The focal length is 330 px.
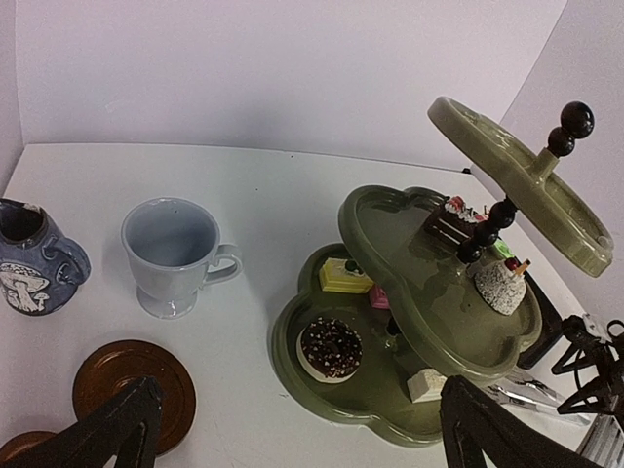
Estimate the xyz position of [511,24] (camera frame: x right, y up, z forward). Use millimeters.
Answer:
(503, 493, 588)

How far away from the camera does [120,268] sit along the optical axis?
0.328 meters

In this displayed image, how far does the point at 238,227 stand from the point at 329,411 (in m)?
0.258

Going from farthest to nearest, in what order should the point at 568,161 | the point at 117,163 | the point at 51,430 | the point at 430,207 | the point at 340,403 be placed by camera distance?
the point at 568,161 → the point at 117,163 → the point at 430,207 → the point at 340,403 → the point at 51,430

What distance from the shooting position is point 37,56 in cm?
33.3

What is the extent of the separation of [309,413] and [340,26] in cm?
56.4

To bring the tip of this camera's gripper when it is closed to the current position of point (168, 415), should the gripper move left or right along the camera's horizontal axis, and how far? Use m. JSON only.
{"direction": "left", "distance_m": 0.113}

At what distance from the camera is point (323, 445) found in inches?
10.37

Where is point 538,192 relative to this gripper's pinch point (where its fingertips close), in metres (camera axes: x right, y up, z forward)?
(0.133, 0.073, 0.061)

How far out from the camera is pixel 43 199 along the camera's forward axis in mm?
347

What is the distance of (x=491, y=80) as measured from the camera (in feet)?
2.315

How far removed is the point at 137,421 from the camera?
77mm

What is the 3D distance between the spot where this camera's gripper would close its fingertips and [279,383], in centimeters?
22.9

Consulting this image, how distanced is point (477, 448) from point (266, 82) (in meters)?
0.563

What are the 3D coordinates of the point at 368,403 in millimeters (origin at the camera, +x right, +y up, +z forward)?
(66, -177, 303)

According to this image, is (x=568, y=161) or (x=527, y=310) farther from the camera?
(x=568, y=161)

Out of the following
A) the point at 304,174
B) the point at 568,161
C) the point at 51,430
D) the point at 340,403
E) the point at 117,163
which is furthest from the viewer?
the point at 568,161

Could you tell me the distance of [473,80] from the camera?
0.685 metres

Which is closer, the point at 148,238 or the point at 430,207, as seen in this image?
the point at 148,238

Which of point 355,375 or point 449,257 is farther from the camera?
point 355,375

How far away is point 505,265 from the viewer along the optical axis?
0.280 metres

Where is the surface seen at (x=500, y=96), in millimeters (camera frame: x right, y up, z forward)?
(550, 369, 762)

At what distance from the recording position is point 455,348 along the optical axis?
218 millimetres

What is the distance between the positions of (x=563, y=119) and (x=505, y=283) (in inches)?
6.16

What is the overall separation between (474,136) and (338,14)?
42.3cm

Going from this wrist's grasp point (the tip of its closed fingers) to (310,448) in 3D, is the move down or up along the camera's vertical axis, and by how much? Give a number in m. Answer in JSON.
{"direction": "down", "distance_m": 0.147}

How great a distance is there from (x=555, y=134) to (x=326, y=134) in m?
0.497
